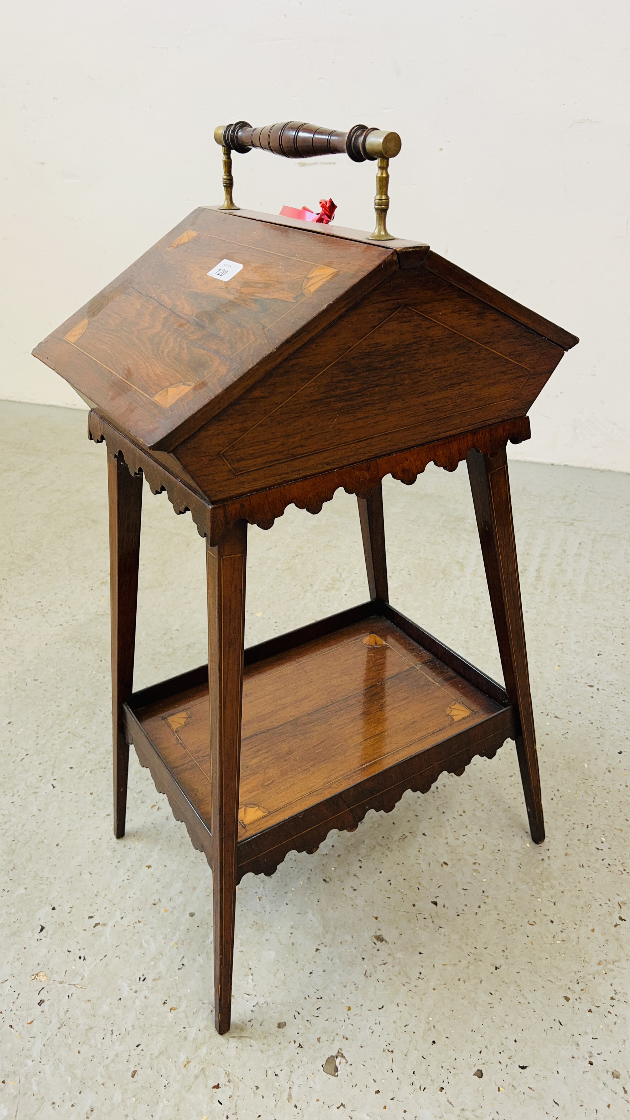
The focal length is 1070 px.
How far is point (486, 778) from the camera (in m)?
1.193
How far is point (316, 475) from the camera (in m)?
0.795
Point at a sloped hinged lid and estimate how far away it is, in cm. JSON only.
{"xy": [205, 319], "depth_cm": 79.4}
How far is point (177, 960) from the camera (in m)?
0.986
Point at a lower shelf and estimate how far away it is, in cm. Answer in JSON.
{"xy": [321, 735], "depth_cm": 102.5}
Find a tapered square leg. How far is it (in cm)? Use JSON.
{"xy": [224, 749], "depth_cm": 82.5}
